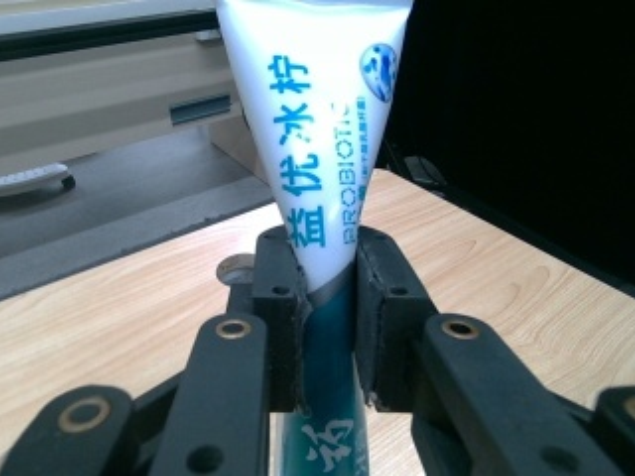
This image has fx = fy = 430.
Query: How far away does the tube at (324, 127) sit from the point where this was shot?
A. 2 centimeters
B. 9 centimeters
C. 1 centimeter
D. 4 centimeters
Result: B. 9 centimeters
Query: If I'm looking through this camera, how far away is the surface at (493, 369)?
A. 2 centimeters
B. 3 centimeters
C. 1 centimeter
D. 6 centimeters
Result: D. 6 centimeters
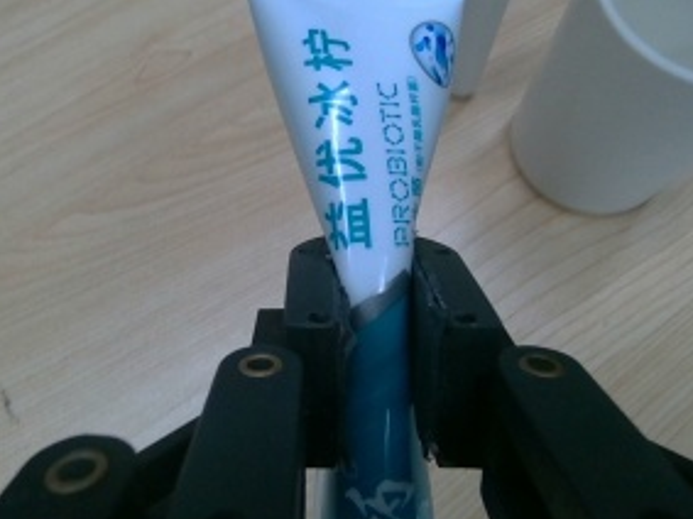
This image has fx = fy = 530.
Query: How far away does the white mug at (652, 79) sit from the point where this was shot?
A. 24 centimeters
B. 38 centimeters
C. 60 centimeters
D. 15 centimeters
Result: D. 15 centimeters
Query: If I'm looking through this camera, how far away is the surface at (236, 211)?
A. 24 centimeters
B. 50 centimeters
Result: A. 24 centimeters
